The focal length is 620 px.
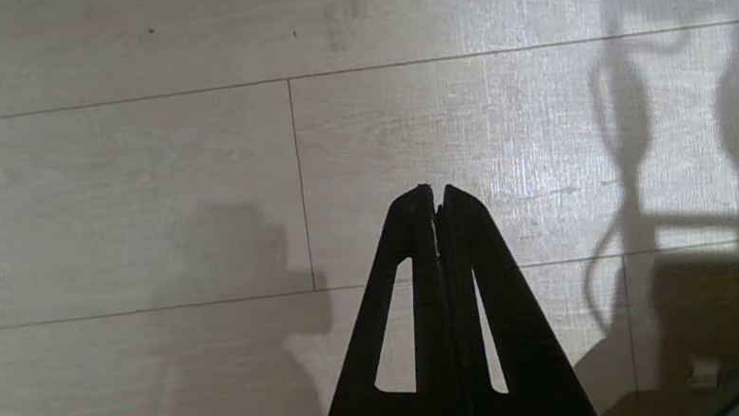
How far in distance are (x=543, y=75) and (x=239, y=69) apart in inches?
10.91

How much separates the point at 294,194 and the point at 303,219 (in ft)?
0.079

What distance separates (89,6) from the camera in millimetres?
584

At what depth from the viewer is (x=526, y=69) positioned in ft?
1.844

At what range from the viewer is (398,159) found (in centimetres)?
56.9

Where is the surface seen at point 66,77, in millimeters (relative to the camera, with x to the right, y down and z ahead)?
(-281, -121, 586)

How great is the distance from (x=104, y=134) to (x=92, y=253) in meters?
0.112

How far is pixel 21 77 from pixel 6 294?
0.673ft

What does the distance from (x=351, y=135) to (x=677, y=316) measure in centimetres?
34.2

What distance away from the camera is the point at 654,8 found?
0.555 m

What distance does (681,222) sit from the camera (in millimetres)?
555

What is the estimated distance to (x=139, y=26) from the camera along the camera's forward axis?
582 mm

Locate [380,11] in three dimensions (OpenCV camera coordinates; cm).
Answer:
(1.1, -17.8, 56.9)

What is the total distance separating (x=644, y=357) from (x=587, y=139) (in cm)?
20.7

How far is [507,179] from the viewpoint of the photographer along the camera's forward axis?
0.564 meters

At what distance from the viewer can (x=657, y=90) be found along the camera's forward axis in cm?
55.6

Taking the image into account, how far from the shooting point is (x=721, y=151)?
1.814 feet

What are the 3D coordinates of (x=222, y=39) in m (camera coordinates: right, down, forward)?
(-0.134, -0.155, 0.577)
